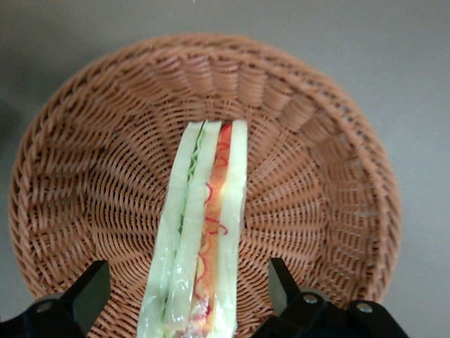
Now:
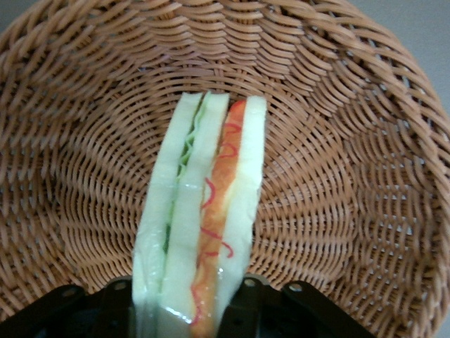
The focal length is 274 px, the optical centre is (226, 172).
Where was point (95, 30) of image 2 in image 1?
[119, 84]
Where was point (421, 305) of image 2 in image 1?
[372, 269]
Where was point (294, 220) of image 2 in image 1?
[276, 213]
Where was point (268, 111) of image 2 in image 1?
[249, 131]
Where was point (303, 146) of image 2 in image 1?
[278, 155]
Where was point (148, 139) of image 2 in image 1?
[159, 158]
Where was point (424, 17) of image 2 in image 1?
[359, 55]
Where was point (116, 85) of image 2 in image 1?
[132, 119]
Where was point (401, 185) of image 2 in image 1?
[351, 180]
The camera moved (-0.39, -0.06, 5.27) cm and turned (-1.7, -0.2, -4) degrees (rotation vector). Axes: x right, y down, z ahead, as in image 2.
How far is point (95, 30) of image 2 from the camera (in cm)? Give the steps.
In image 1: (119, 84)
Lens distortion: small
Without the rotation = (119, 84) rotated by (1.7, 0.2, 4) degrees = (126, 68)
Disparity in y = 68 - 30 = 38 px
Pixels from centre = 68 - 172 = -104 px
Depth = (focal length * move down - pixels from centre * move ahead) / disparity = (274 * (-0.06) - (-104) * 5.27) / 38 = (-16.44 - (-548.08)) / 38 = 531.64 / 38 = 14.0 cm
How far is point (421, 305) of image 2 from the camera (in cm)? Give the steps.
In image 1: (372, 269)
Lens distortion: small
Without the rotation = (372, 269) rotated by (1.7, 0.2, 4) degrees = (365, 270)
Disparity in x = 365 - 421 = -56 px
Pixels from centre = 365 - 226 = 139 px
Depth = (focal length * move right - pixels from centre * move ahead) / disparity = (274 * (-0.39) - 139 * 5.27) / (-56) = (-106.86 - 732.53) / (-56) = -839.39 / (-56) = 15.0 cm
